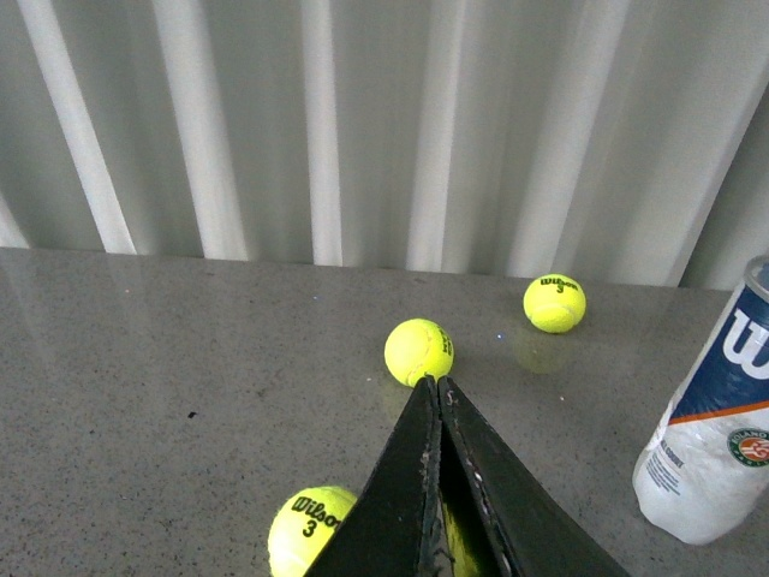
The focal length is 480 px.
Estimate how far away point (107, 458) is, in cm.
38.8
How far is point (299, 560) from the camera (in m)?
0.278
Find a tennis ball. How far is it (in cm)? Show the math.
Position in the image: (419, 351)
Endpoints: (385, 361), (451, 341)
Apparent span = sqrt((451 - 385)**2 + (361 - 341)**2) = 69 px
True span ~ 6.5 cm
Depth = focal length * true span / apparent span = 480 * 6.5 / 69 = 45.2 cm
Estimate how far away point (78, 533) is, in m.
0.335
